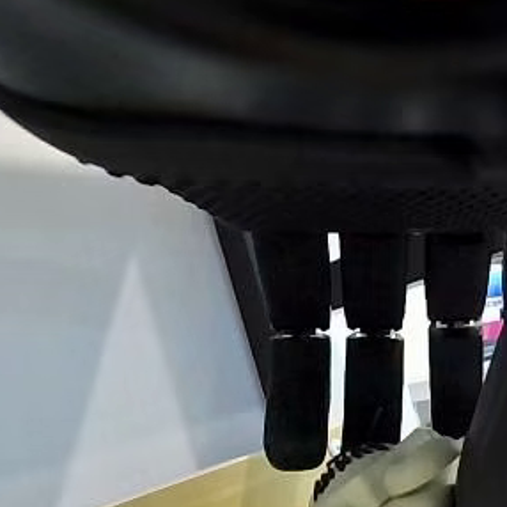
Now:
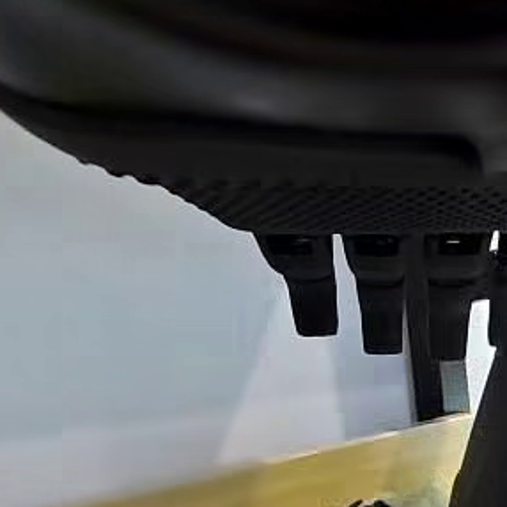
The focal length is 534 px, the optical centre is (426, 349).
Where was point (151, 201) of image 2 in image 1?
out of view
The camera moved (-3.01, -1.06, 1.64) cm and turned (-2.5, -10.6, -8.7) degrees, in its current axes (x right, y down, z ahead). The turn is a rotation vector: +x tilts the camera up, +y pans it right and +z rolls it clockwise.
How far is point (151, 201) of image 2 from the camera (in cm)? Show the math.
Same point in image 1: out of view, so can't triangulate
Estimated depth ≈ 24.6 cm
